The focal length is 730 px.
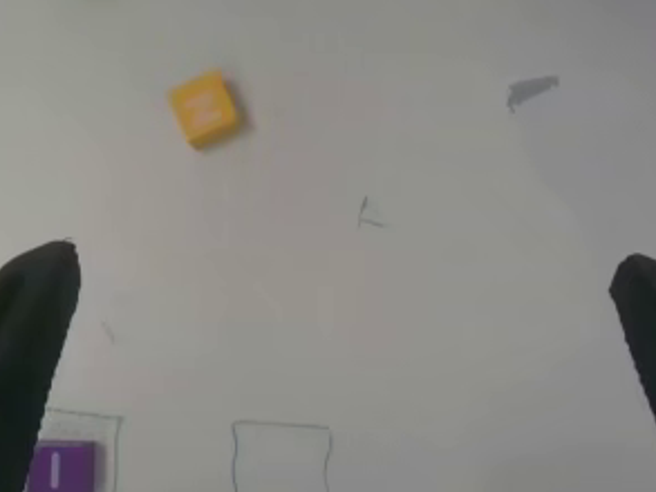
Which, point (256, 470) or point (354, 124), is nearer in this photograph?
point (256, 470)

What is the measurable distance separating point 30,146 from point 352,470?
0.801 ft

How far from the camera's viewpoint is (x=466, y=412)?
0.362 meters

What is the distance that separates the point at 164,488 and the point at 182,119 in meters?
0.190

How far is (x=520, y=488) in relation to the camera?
0.355 m

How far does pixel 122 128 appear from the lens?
39.3 centimetres

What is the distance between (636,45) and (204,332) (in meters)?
0.268

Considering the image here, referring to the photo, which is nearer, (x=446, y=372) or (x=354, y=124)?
(x=446, y=372)

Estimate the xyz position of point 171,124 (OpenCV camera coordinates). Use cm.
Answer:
(-8.4, -6.5, 39.2)

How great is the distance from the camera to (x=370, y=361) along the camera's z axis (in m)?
0.368

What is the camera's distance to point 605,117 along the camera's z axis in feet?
1.265

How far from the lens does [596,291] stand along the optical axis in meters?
0.370

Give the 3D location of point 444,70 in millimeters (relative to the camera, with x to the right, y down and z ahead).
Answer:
(60, -91, 392)

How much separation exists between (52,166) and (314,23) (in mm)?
161

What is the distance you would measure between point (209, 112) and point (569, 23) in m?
0.193

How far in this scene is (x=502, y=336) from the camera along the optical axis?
0.368 metres

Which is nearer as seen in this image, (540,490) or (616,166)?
(540,490)

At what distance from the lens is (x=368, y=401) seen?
0.364 metres

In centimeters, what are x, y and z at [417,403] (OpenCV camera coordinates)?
(4.5, 7.9, 36.3)

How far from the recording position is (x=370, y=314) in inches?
14.63

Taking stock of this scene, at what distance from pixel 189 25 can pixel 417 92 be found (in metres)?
0.129
